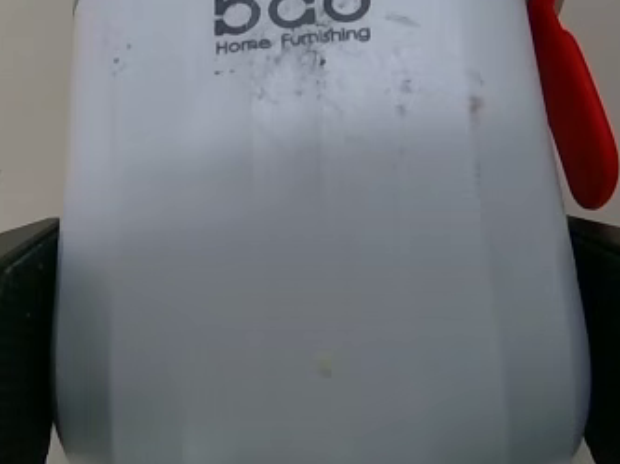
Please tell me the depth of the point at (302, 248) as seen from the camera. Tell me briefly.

Depth: 3.1 in.

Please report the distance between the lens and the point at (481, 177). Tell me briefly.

Looks like 3.2 in.

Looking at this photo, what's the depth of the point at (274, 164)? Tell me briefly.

Roughly 3.3 in.

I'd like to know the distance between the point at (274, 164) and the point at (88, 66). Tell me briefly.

It comes to 1.2 in.

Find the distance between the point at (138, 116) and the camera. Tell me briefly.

It's roughly 3.4 in from the lens.

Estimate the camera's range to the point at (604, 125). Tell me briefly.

Depth: 4.1 in.

